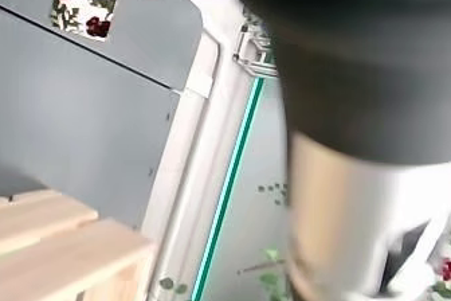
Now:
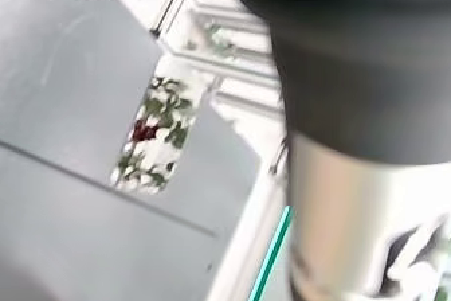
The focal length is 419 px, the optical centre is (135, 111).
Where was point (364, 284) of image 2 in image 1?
on the gripper
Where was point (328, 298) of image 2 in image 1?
on the gripper
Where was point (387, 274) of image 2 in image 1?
on the gripper
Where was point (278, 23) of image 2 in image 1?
on the gripper
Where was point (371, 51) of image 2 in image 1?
on the gripper
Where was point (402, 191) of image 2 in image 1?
on the gripper
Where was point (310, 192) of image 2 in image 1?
on the gripper
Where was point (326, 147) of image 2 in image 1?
on the gripper
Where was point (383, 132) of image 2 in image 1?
on the gripper
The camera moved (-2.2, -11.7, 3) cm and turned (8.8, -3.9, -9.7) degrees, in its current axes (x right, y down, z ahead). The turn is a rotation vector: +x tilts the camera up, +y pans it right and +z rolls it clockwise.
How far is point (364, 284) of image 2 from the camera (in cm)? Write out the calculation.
Same point in image 1: it moves with the camera, so can't triangulate
Depth ~ 8.5 cm
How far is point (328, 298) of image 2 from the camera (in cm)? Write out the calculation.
Same point in image 1: it moves with the camera, so can't triangulate
Depth ~ 9.2 cm
